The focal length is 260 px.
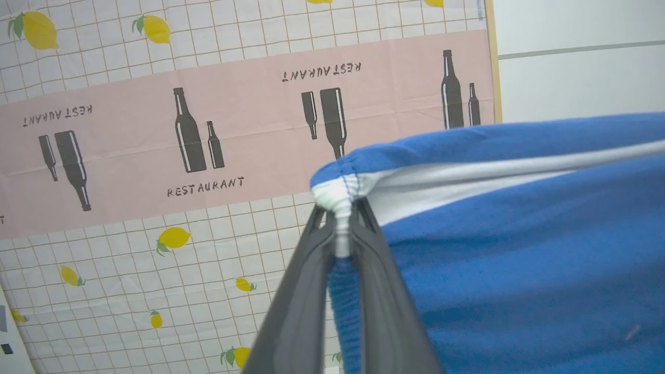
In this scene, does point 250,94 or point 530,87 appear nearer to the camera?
point 250,94

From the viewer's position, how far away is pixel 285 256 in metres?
0.60

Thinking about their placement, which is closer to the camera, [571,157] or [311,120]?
[571,157]

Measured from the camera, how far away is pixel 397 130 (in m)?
0.58

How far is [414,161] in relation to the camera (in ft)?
0.36

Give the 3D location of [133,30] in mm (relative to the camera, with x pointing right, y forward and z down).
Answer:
(-410, 514, -306)

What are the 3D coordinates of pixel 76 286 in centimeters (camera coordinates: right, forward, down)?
(-61.3, 58.2, 26.5)

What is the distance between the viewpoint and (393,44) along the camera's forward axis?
21.91 inches

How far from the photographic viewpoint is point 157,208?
1.868ft

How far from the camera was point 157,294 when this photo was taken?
0.60 metres

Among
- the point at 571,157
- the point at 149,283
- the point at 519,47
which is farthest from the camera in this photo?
the point at 519,47

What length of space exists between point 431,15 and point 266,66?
14.96 inches

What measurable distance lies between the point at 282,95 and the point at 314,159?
156 millimetres

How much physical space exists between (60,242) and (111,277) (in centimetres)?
14.2

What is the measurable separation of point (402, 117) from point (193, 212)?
20.66 inches

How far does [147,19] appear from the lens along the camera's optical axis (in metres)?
0.51

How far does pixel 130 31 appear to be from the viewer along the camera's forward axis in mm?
514
